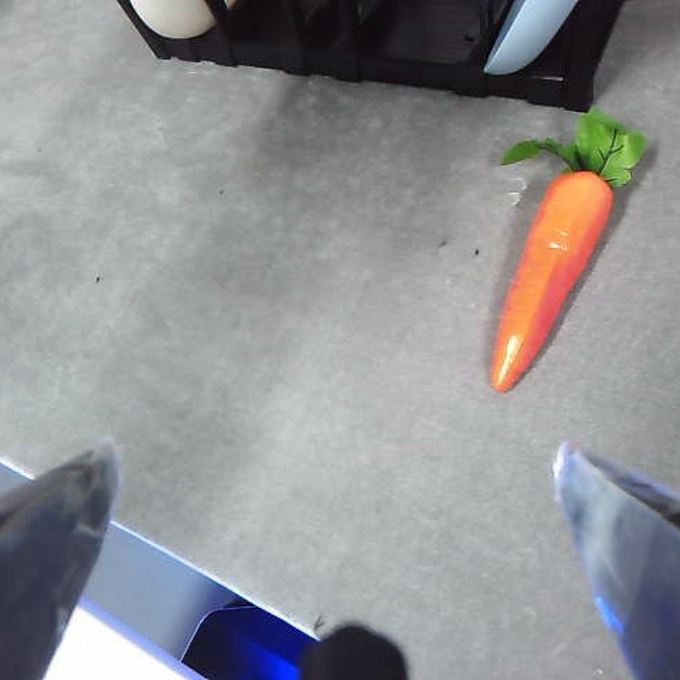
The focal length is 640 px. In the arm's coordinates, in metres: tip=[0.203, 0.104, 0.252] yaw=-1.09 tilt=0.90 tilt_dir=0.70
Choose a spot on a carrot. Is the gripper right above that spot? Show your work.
Carrot: at (575, 208)
Going straight down, the gripper lands at: (458, 598)
Offset right in the image ≈ 0.089 m
Offset up in the image ≈ 0.203 m
Image right, in the arm's axes = (cos(yaw), sin(yaw)) = (cos(-1.09), sin(-1.09)) = (0.462, -0.887)
Image up, in the arm's axes = (-sin(yaw), cos(yaw)) = (0.887, 0.462)
Move = offset right * image right + offset up * image up = 0.089 * (0.462, -0.887) + 0.203 * (0.887, 0.462) = (0.221, 0.015) m
Goal = tip + move = (0.203, 0.104) + (0.221, 0.015) = (0.424, 0.119) m
Length of the move = sqrt(0.221^2 + 0.015^2) = 0.222 m
Lined up (within 0.02 m)? 0.222 >= 0.02, so no
